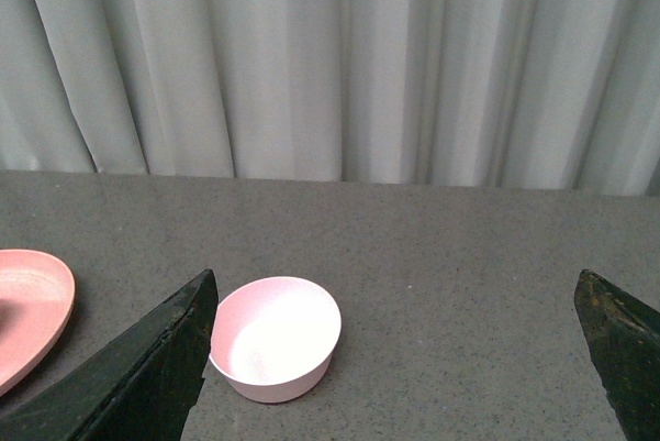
Lining the jaws up with the bowl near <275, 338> requires a translation of 0.086 m to the left and 0.284 m down.
For the fingertips to be even with the bowl, the arm must advance 0.224 m.
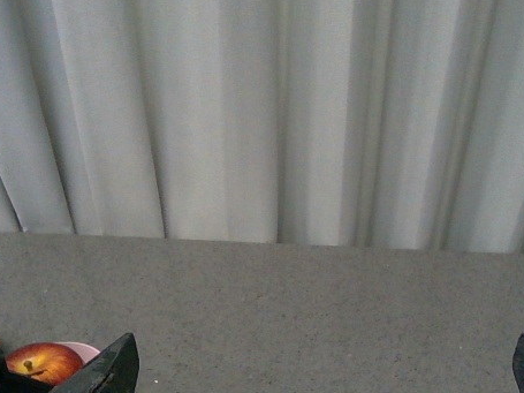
Lining the jaws up with the apple near <44, 363> requires a translation of 0.220 m to the left and 0.230 m down.
For the fingertips to be even with the apple near <44, 363>, the arm must advance 0.223 m.
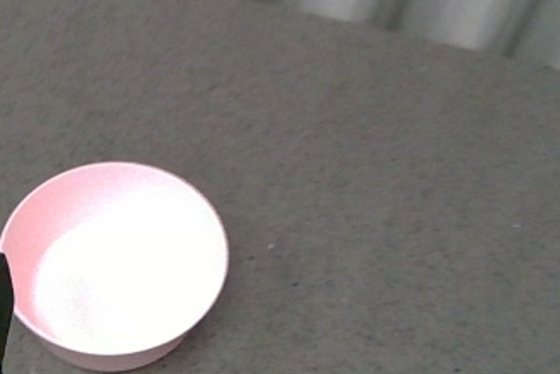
For the fingertips to be even with the bowl near <118, 262>, the arm must advance 0.234 m.
